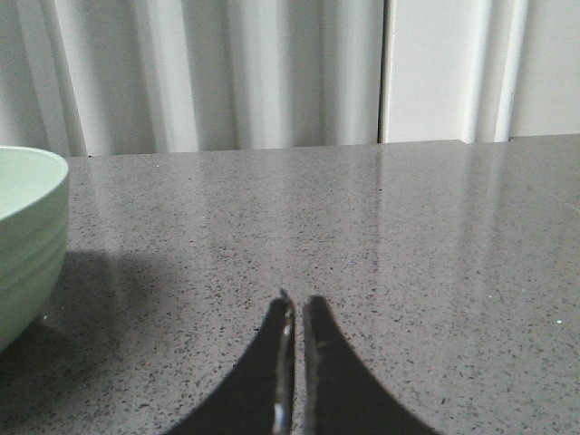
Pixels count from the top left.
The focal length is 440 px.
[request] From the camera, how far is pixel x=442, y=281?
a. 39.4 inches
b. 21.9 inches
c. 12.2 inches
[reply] c
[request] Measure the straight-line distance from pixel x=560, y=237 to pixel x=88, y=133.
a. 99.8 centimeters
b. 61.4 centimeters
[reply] b
